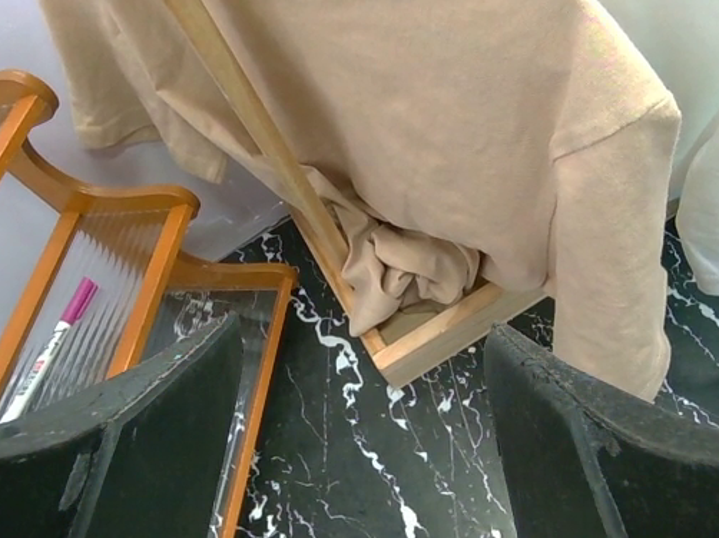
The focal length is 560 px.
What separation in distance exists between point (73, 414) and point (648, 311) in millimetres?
254

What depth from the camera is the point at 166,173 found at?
571 millimetres

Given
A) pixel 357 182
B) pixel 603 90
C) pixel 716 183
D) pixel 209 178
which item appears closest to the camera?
pixel 603 90

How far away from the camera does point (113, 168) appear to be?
54.6 centimetres

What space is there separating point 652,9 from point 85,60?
415 millimetres

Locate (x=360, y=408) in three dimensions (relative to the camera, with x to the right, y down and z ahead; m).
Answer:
(0.001, 0.127, 0.513)

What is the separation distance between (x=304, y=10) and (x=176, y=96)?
223 mm

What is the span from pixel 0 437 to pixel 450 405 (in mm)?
445

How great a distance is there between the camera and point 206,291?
63.6 cm

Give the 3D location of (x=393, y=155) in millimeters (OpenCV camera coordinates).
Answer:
(19, -66, 323)

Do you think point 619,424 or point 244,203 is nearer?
point 619,424

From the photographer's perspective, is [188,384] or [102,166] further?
[102,166]

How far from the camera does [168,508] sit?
0.098m

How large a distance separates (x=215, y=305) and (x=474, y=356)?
0.957 ft

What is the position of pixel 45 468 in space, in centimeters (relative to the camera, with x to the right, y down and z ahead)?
(-3.4, 2.2, 6.1)

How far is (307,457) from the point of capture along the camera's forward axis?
1.655 ft

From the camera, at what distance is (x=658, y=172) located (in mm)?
204

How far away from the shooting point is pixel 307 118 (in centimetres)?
39.6

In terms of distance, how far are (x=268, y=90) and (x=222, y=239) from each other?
1.017 feet

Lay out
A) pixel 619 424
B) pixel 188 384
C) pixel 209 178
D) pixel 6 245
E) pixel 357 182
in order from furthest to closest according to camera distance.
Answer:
pixel 6 245 > pixel 209 178 > pixel 357 182 > pixel 188 384 > pixel 619 424

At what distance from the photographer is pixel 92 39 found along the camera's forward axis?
0.442 meters

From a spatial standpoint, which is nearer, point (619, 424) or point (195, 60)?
point (619, 424)

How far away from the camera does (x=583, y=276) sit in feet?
0.809
